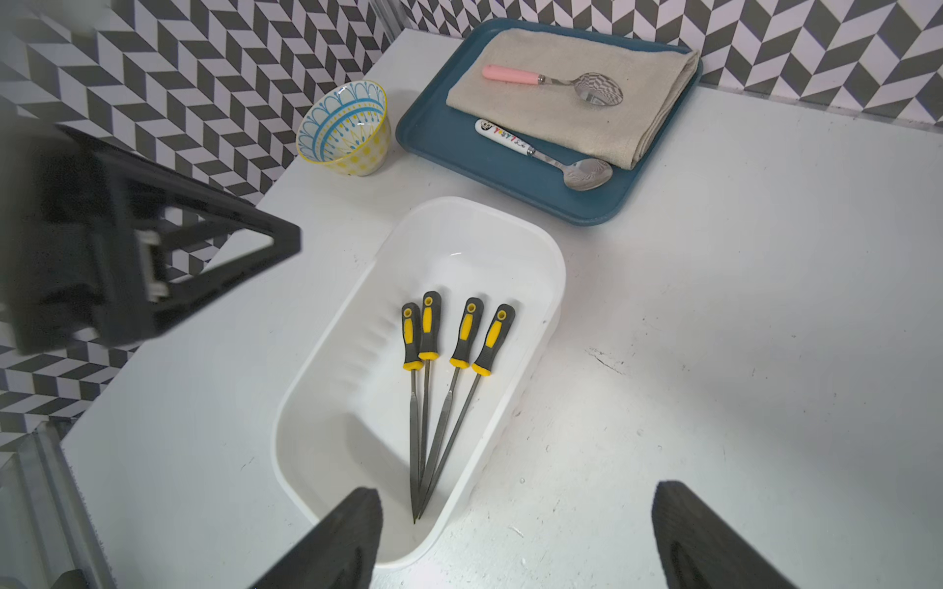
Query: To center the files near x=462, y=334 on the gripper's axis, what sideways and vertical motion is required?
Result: 2.8 cm to the left, 6.9 cm down.
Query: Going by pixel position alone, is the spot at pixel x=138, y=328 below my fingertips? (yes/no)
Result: No.
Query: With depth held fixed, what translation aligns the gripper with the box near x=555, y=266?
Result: 4.5 cm to the right, 0.1 cm up.
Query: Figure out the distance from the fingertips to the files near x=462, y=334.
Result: Approx. 20.7 cm.
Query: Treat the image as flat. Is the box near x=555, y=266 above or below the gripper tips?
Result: Above.
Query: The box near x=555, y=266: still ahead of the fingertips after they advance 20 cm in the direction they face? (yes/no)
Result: No.
